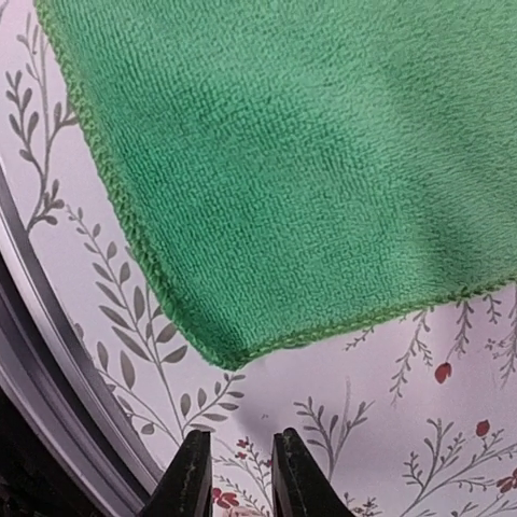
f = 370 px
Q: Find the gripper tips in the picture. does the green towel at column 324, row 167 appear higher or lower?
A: higher
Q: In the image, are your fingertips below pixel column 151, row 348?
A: yes
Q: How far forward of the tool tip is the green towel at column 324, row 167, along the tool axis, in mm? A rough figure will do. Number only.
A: 20
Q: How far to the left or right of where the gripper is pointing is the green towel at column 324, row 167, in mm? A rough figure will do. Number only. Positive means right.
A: 19
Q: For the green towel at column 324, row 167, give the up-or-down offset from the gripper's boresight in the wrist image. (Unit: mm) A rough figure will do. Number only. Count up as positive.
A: 71
